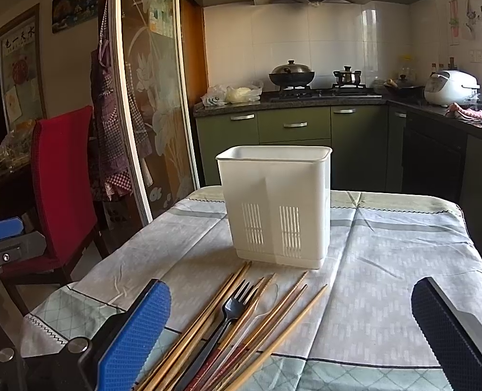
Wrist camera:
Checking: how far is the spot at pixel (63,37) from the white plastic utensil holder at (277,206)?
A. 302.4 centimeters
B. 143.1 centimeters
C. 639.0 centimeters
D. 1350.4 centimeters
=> A. 302.4 centimeters
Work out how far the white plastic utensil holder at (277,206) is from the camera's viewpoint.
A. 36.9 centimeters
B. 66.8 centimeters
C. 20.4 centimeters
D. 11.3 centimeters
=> A. 36.9 centimeters
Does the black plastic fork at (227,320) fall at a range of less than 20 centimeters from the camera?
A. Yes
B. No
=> B. No
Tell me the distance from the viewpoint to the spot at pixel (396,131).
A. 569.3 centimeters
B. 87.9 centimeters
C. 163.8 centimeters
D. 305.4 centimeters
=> C. 163.8 centimeters
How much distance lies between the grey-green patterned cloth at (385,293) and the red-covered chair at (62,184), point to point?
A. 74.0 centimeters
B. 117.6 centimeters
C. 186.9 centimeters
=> B. 117.6 centimeters
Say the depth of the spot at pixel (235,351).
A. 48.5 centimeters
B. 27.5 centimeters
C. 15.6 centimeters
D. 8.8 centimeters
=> B. 27.5 centimeters
